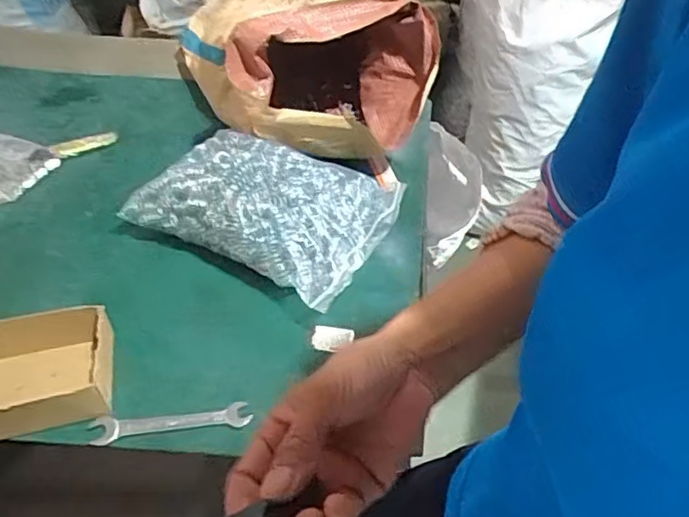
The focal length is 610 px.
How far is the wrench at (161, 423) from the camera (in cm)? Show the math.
Edge pixels: (88, 442), (251, 421)
Actual size parallel to the image plane ≈ 14.7 cm
Apparent size = sqrt((251 - 88)^2 + (442 - 421)^2) = 164 px
Depth = focal length * actual size / apparent size = 610 * 14.7 / 164 = 54.7 cm
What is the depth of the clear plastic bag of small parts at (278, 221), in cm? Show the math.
Edge pixels: (173, 163), (370, 257)
Actual size parallel to the image plane ≈ 24.7 cm
Apparent size = sqrt((370 - 173)^2 + (257 - 163)^2) = 218 px
Depth = focal length * actual size / apparent size = 610 * 24.7 / 218 = 69.1 cm
